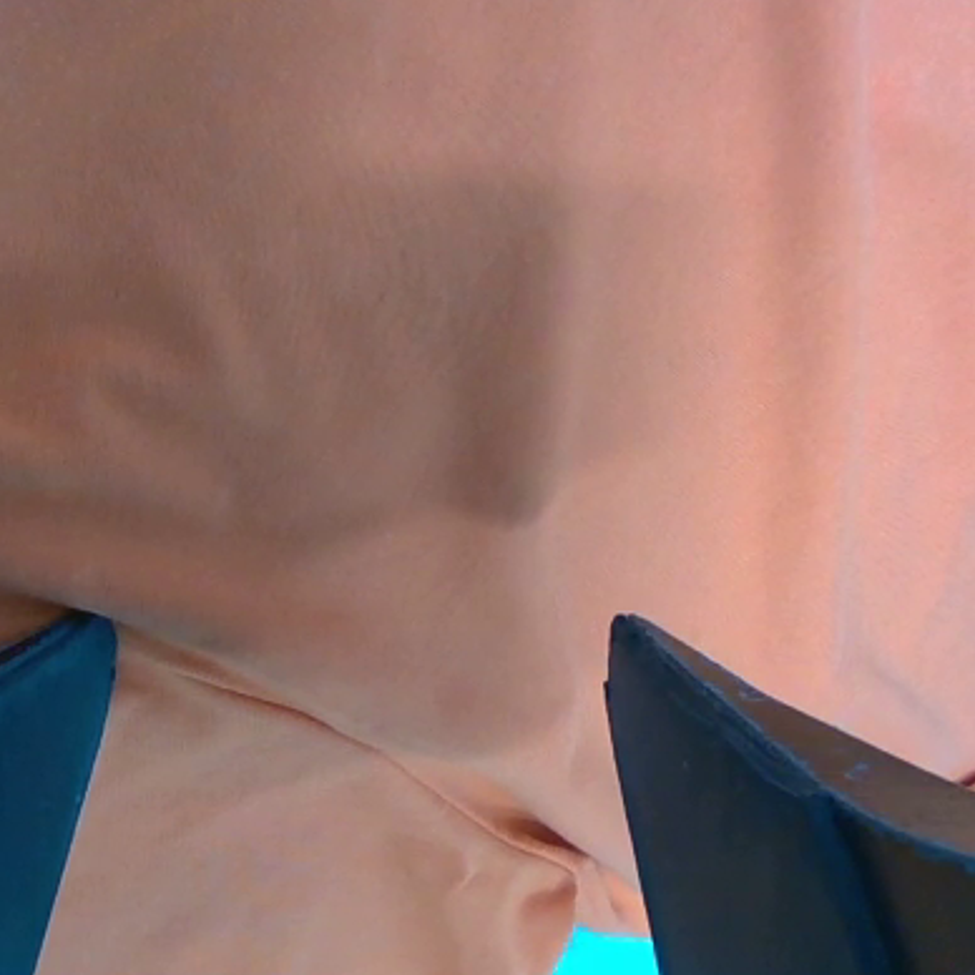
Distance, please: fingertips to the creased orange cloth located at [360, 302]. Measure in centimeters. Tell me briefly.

roughly 4.9cm

